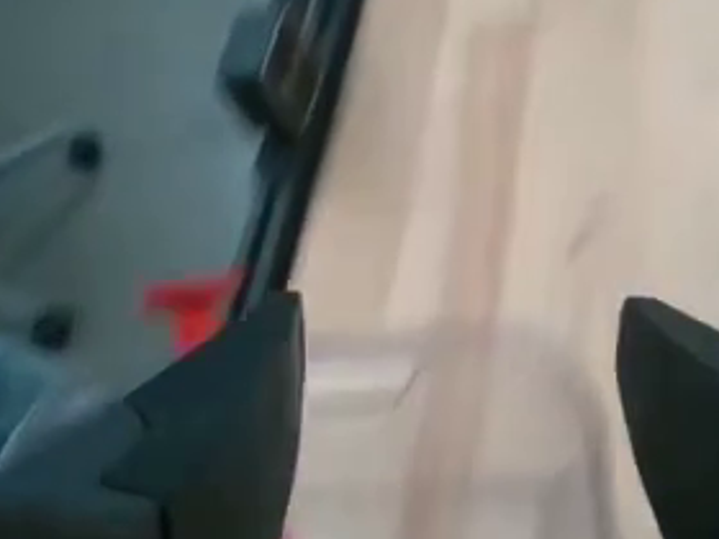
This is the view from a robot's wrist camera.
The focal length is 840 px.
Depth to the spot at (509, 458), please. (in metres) It's 0.300 metres away.
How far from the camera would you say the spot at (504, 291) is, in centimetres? The spot at (504, 291) sits about 33.5 centimetres away.
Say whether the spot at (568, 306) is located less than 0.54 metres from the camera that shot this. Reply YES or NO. YES
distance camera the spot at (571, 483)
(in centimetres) 28.8 centimetres, roughly.
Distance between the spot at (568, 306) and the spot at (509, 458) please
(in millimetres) That's roughly 64 millimetres.
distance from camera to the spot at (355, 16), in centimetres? Its depth is about 44.9 centimetres.
